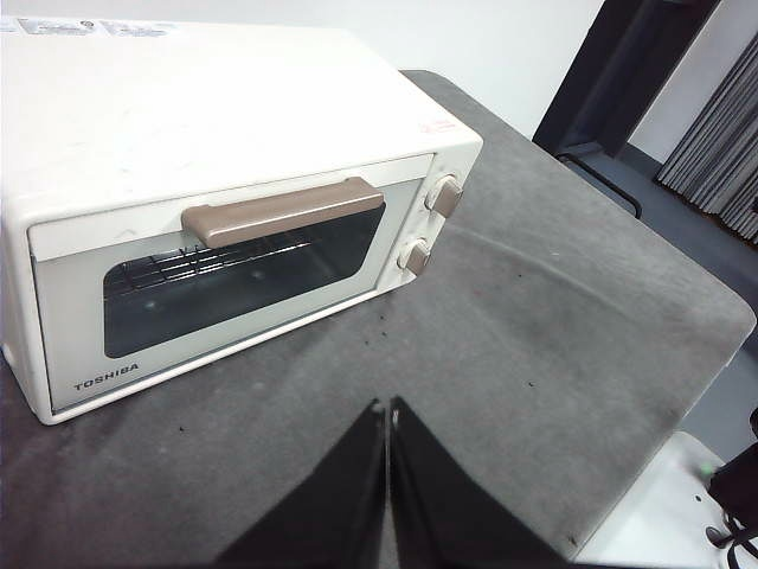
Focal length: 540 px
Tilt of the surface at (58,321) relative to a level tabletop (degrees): 89 deg
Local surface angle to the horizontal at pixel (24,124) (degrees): 1 deg
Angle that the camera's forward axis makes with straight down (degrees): 50 deg
